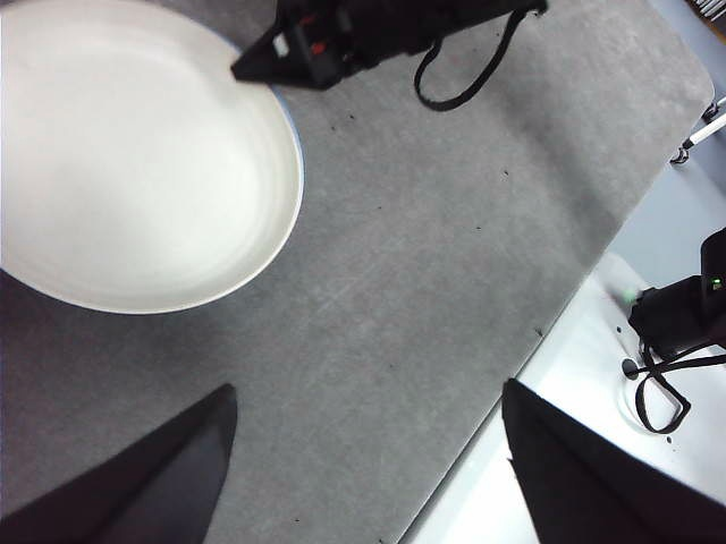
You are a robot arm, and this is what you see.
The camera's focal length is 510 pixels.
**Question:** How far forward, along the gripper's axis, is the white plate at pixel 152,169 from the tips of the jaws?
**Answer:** about 21.9 cm

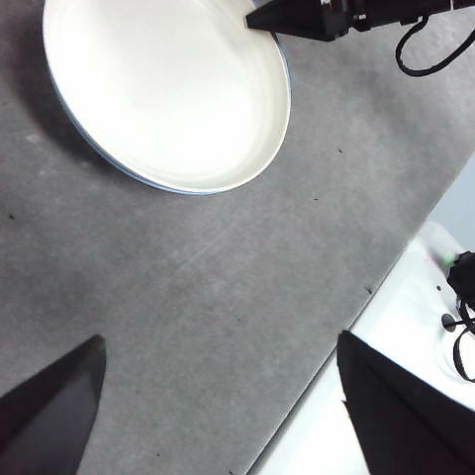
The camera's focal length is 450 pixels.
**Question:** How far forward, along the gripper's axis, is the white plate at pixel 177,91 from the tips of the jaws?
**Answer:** about 32.2 cm

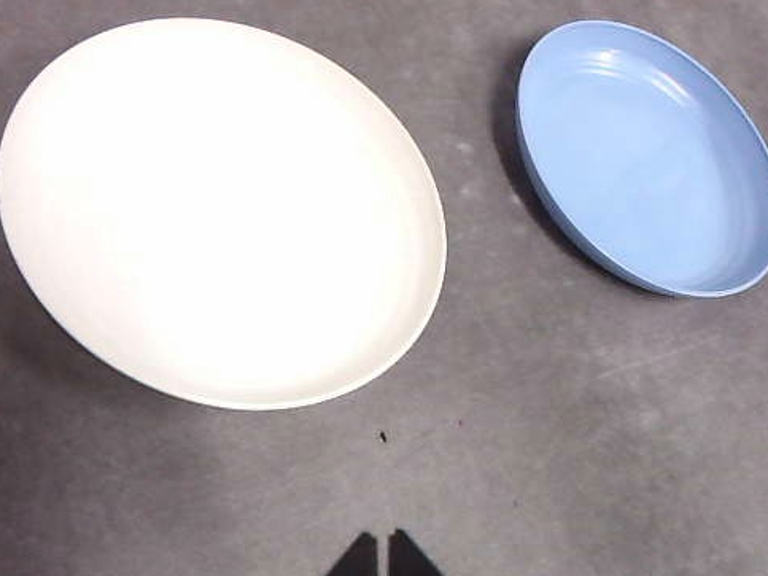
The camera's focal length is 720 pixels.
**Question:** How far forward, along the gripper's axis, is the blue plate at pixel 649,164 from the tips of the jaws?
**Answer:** about 39.6 cm

